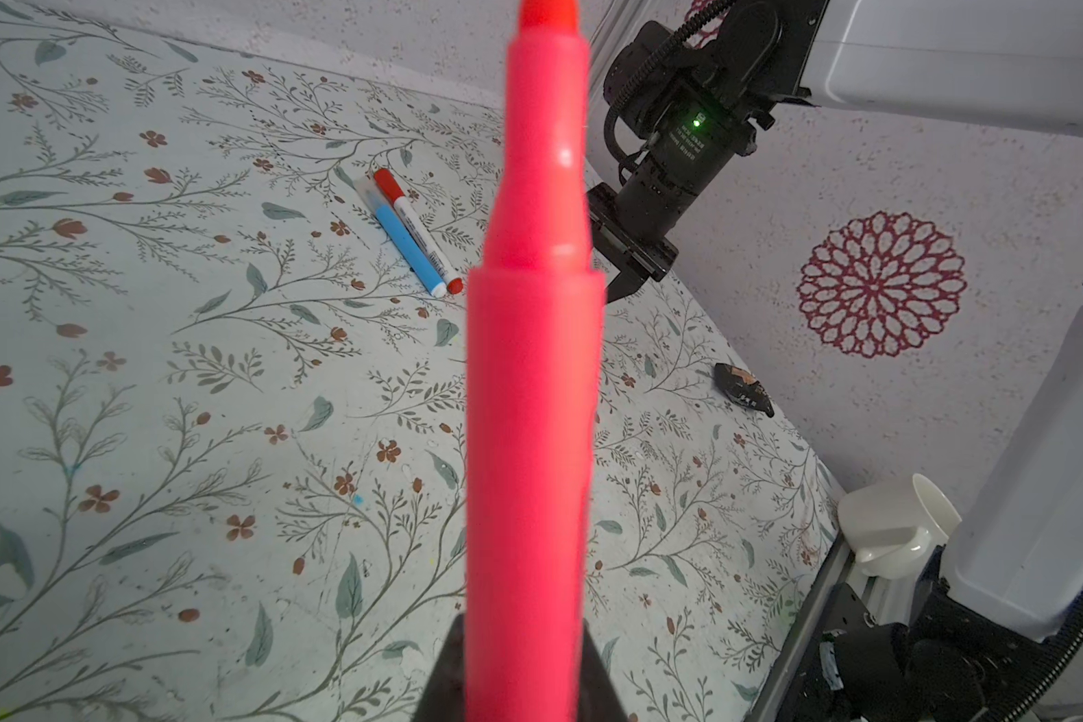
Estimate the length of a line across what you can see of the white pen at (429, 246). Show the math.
Actual span ≈ 14.5 cm
Endpoints: (378, 170), (459, 291)
Apparent span = √((459 - 378)² + (291 - 170)²) = 146 px
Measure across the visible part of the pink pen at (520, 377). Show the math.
Actual span ≈ 1.4 cm
Endpoints: (467, 377), (597, 378)
Apparent span = √((597 - 467)² + (378 - 377)²) = 130 px
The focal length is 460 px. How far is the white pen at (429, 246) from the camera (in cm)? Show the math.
Distance = focal length × actual span / apparent span = 460 × 14.5 / 146 = 45.7 cm
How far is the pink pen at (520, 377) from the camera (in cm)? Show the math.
Distance = focal length × actual span / apparent span = 460 × 1.4 / 130 = 5.0 cm
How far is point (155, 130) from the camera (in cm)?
35.9
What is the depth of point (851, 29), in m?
0.279
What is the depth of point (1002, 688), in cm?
29.8
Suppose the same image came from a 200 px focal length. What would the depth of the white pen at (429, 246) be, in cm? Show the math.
Distance = focal length × actual span / apparent span = 200 × 14.5 / 146 = 19.9 cm
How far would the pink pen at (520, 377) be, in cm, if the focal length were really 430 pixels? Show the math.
Distance = focal length × actual span / apparent span = 430 × 1.4 / 130 = 4.6 cm
